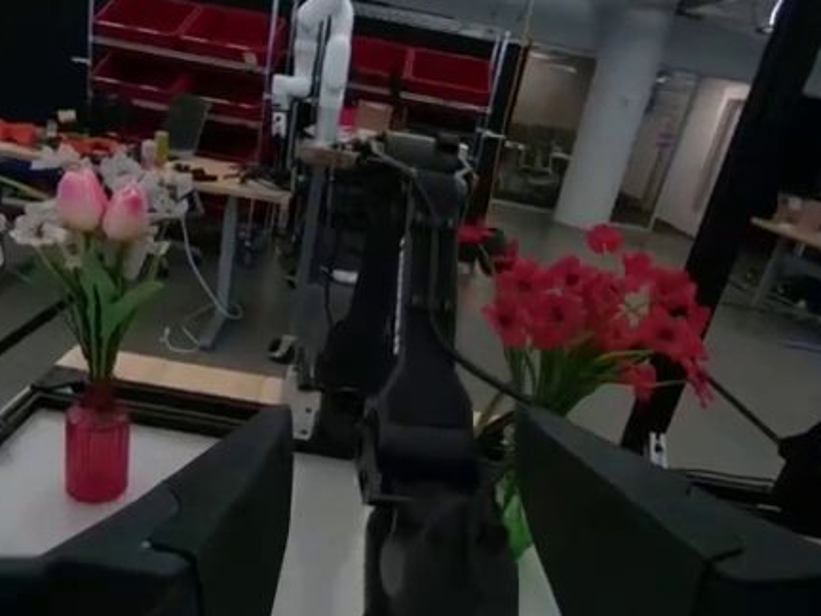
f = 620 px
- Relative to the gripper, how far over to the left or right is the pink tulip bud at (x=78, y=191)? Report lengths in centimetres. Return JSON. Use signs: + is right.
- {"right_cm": -21.6}
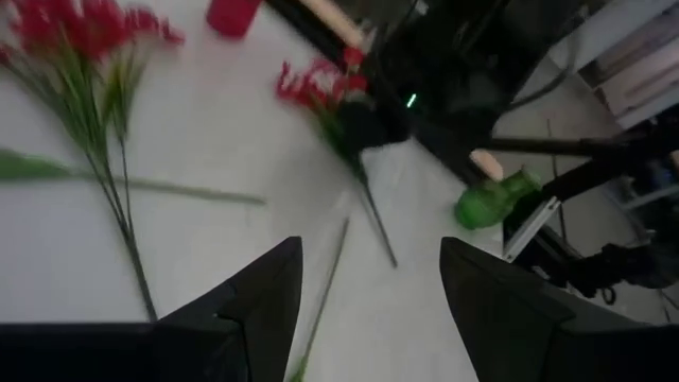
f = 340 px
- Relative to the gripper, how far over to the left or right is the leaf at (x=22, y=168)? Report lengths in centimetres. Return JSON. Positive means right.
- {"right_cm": -26.5}
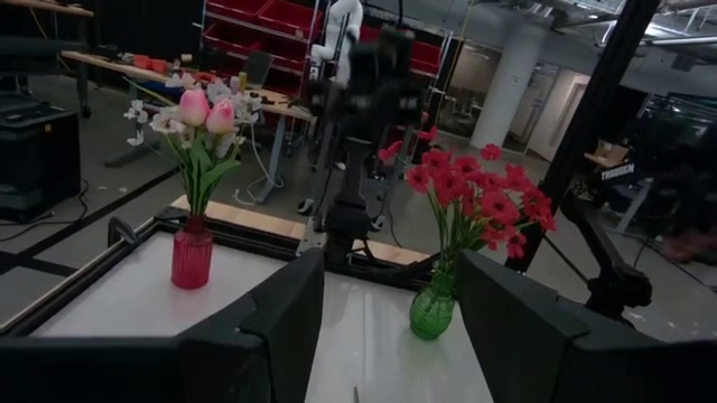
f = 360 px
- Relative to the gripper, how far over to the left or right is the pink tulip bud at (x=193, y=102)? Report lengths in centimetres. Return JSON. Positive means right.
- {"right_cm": -21.8}
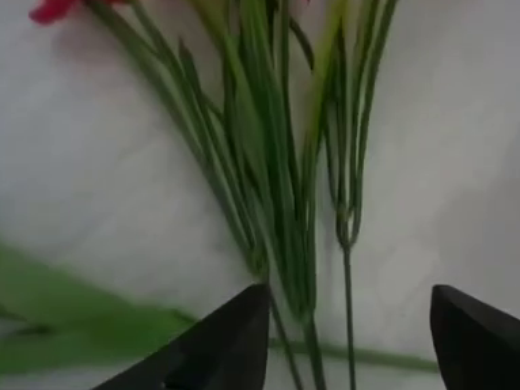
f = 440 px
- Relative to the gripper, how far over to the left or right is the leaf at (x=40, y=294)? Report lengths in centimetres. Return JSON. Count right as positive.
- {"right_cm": -9.2}
